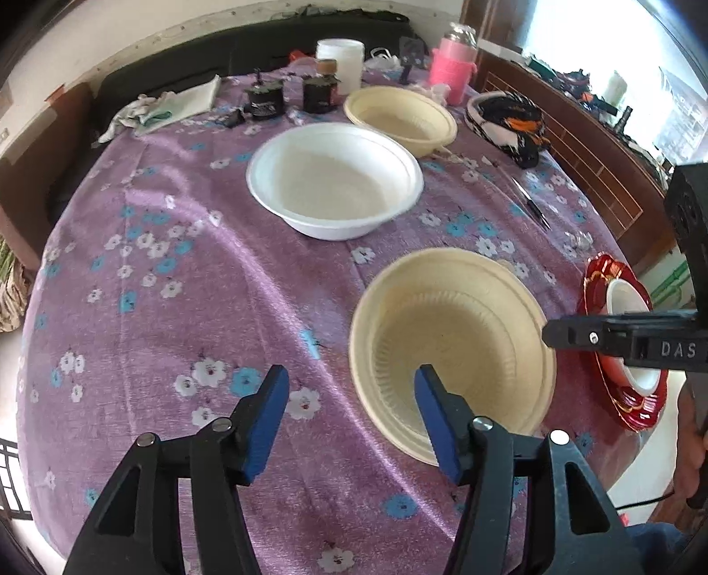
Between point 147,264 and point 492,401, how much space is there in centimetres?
32.5

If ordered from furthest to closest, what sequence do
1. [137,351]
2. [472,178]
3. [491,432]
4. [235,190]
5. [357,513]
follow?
[472,178] > [235,190] > [137,351] > [357,513] > [491,432]

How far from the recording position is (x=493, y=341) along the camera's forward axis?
0.176 m

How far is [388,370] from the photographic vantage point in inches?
6.62

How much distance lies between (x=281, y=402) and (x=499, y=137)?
469mm

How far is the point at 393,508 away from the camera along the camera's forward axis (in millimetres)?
137

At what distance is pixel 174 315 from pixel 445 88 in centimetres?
51.8

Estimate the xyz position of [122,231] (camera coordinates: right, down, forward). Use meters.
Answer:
(-0.279, -0.072, 0.238)

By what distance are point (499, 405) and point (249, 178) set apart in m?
0.254

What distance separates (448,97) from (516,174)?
0.713 ft

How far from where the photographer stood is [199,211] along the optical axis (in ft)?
0.784

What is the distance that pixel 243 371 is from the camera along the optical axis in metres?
0.180

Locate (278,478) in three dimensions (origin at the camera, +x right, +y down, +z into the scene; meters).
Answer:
(-0.049, 0.125, 0.143)

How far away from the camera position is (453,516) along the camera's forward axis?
0.410 ft

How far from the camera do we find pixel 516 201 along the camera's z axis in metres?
0.302

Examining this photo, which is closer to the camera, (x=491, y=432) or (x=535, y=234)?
(x=491, y=432)

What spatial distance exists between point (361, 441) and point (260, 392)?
10.3 centimetres

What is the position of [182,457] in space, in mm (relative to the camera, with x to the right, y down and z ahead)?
(-52, 51, 58)

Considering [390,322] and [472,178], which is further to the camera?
[472,178]

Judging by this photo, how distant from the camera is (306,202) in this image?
0.265 meters

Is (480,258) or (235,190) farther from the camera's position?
(235,190)

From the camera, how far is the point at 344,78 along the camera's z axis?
388mm

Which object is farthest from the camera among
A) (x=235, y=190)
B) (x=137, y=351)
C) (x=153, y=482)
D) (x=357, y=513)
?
(x=235, y=190)
